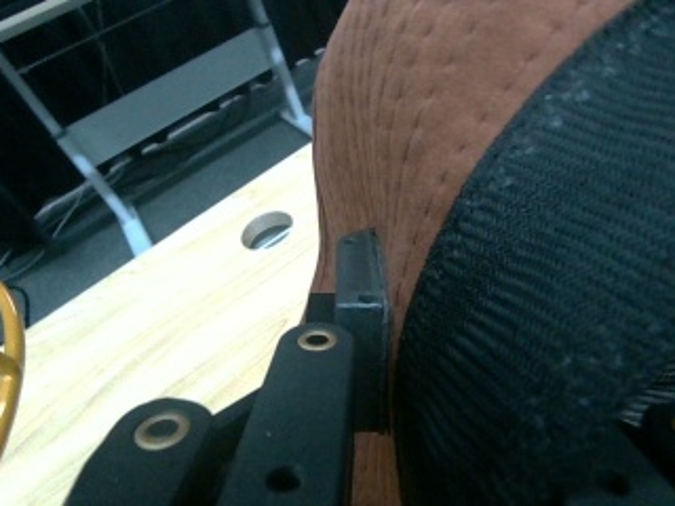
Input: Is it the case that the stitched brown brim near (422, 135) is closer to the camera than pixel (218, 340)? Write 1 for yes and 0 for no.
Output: 1
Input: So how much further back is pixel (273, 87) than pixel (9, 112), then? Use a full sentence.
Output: The extra depth of pixel (273, 87) over pixel (9, 112) is 59.1 centimeters.
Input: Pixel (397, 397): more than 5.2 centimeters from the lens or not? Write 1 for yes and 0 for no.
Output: 1
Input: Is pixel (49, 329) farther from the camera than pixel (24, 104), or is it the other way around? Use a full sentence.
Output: Of pixel (49, 329) and pixel (24, 104), the one with the larger depth is pixel (24, 104).
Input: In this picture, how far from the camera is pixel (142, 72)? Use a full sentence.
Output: Along the camera's viewing axis, pixel (142, 72) is 166.1 centimeters out.
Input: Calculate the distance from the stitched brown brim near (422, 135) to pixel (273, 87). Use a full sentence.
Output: The distance of the stitched brown brim near (422, 135) from pixel (273, 87) is about 217.3 centimeters.
